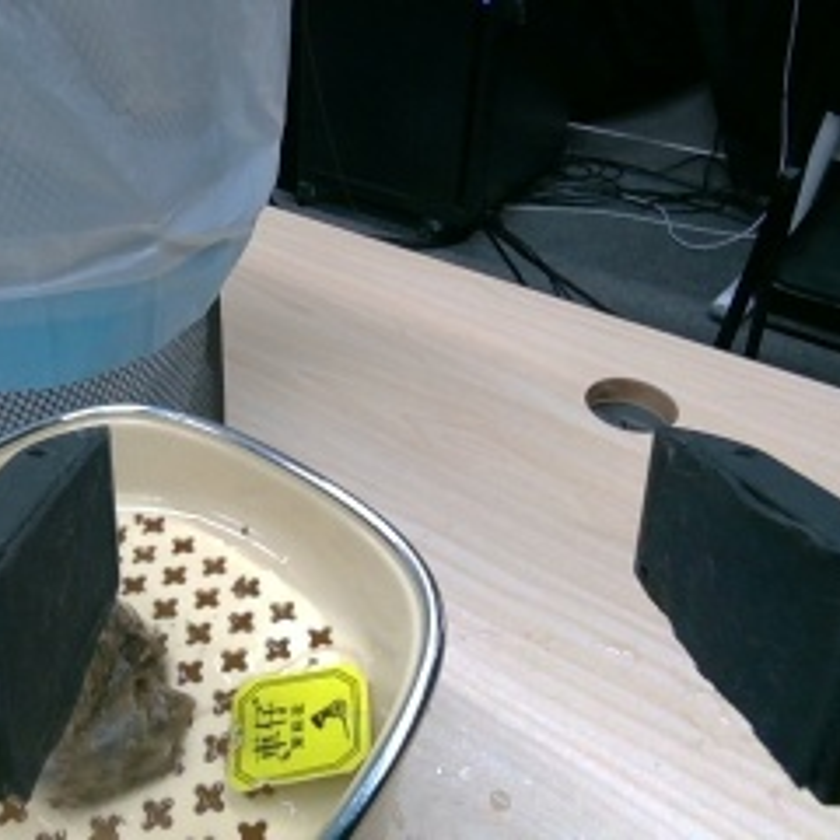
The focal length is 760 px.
**Question:** For my lab report, what is the width of the tag (m)?
**Answer:** 0.03

**Question:** Need depth of the tag from the camera. [m]
**Answer:** 0.17

**Question:** How far are the bowl at (243, 530) and the tag at (302, 722) from each other (m)?
**Answer:** 0.06

**Question:** I want to know how far the bowl is from the camera. [m]
**Answer:** 0.22

